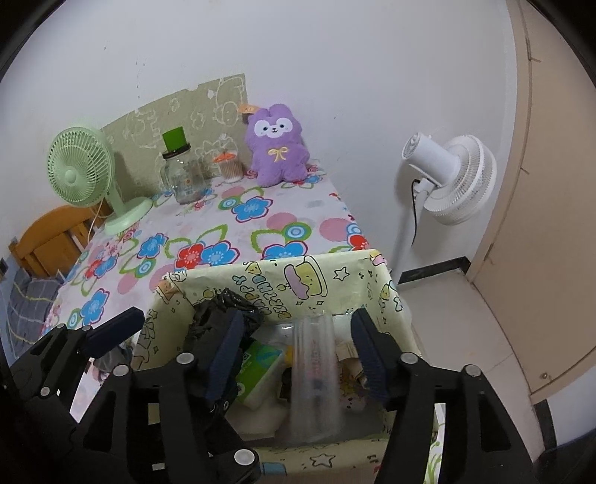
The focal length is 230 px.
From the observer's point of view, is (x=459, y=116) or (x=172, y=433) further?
(x=459, y=116)

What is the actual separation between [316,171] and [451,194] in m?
0.365

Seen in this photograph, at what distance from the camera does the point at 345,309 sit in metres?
0.218

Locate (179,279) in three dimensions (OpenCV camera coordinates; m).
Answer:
(-0.104, 0.022, 0.185)

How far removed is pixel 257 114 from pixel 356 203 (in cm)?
43.5

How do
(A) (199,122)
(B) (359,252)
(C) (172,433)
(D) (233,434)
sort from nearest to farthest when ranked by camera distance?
(C) (172,433), (D) (233,434), (B) (359,252), (A) (199,122)

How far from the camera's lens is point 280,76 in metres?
0.458

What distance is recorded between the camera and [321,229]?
1.216 feet

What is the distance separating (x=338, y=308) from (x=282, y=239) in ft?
0.576

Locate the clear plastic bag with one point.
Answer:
(315, 376)

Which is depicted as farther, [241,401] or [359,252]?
[359,252]

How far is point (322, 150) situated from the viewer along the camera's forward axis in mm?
614

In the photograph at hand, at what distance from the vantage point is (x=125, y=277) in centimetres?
33.9

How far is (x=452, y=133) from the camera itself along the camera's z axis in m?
0.586

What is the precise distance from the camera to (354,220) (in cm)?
38.0

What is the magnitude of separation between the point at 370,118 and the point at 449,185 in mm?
295

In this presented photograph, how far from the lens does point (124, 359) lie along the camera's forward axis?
206mm

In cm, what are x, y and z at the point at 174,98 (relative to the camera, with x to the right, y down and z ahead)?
(-32.4, -41.8, 44.1)
